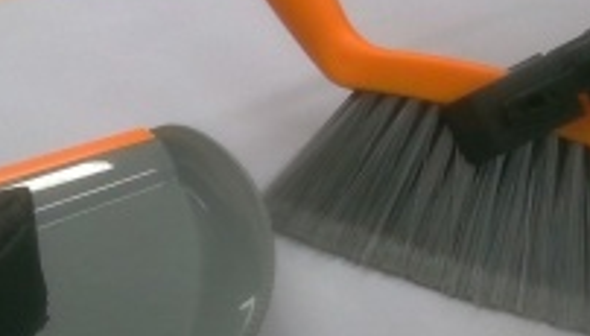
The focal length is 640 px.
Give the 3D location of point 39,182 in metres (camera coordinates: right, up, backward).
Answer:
(-0.098, -0.006, -0.238)

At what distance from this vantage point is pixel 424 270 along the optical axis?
226 mm

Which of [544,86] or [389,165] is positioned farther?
[389,165]

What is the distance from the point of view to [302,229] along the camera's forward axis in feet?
0.777

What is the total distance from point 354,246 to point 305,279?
0.023 metres

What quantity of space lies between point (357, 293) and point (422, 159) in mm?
52

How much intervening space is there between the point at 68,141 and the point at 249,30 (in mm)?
144

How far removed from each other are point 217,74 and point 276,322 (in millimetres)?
163

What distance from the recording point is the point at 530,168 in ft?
0.725

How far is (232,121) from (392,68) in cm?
9.7

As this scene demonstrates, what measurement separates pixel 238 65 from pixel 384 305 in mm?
171

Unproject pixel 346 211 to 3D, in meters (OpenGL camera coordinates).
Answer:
(0.018, -0.016, -0.234)

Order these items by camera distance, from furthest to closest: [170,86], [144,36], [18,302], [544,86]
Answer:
[144,36] > [170,86] > [544,86] > [18,302]

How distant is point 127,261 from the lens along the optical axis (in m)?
0.216

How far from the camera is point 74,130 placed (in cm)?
27.6

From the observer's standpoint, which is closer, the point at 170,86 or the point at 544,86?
the point at 544,86

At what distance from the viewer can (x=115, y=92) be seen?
30.5 centimetres

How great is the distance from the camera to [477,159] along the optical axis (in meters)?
0.214

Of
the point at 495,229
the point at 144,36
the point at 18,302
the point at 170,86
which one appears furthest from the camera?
the point at 144,36

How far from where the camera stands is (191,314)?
0.203 meters

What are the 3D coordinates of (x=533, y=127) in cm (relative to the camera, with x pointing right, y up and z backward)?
(7.6, 1.3, -20.6)

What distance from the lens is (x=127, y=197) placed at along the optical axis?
0.241 m

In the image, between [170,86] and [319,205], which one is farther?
[170,86]
